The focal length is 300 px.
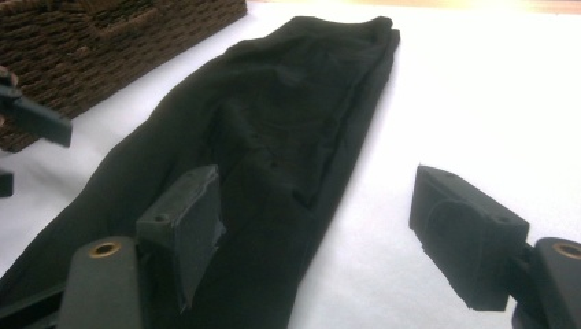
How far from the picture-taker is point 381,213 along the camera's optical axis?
18.7 cm

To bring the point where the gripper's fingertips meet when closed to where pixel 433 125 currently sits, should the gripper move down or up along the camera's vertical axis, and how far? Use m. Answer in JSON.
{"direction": "up", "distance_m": 0.036}

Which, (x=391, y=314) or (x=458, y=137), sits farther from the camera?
(x=458, y=137)

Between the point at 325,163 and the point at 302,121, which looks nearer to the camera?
the point at 325,163

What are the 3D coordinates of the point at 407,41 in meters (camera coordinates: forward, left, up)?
(0.328, -0.130, 0.136)

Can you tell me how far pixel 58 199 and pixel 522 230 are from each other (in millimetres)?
331

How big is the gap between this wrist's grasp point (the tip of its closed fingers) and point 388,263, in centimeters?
8.4

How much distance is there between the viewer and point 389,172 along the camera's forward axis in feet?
0.68

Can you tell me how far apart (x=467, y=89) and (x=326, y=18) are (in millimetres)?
260

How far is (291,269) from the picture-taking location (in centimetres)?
17.1

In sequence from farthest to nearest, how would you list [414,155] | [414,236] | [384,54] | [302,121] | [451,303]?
[384,54]
[302,121]
[414,155]
[414,236]
[451,303]

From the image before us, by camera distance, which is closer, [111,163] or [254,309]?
[254,309]

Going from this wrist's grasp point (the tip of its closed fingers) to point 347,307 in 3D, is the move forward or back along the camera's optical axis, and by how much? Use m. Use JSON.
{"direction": "forward", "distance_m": 0.040}

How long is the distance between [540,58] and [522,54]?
0.01m

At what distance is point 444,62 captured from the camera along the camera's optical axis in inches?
11.09

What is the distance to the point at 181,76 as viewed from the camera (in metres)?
0.37

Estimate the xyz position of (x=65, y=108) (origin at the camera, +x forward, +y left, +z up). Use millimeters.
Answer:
(322, 245, 61)

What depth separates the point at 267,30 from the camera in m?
0.44

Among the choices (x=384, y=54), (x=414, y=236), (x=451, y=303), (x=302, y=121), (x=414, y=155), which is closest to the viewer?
(x=451, y=303)

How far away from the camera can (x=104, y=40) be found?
33.1 centimetres

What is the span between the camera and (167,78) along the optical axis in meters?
0.37

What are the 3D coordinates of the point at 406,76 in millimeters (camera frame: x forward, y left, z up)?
(283, -111, 84)

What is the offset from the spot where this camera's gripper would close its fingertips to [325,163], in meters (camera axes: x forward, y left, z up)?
(0.108, -0.017, 0.007)

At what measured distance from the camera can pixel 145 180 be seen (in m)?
0.24

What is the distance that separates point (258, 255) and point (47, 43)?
0.31 metres

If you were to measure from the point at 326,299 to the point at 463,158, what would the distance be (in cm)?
12.9

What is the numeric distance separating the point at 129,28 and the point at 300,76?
0.21 metres
